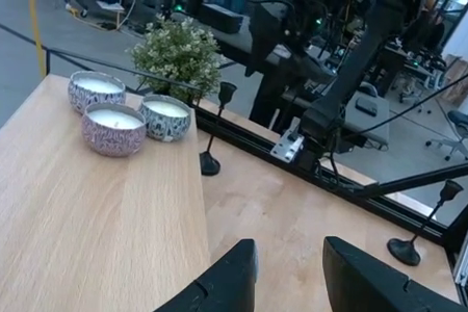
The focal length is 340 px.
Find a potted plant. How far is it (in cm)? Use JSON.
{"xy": [177, 55], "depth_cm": 62.0}
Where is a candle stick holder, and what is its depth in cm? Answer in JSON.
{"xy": [401, 248], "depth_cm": 65.5}
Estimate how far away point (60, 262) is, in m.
0.227
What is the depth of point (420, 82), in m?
3.844
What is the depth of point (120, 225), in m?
0.272
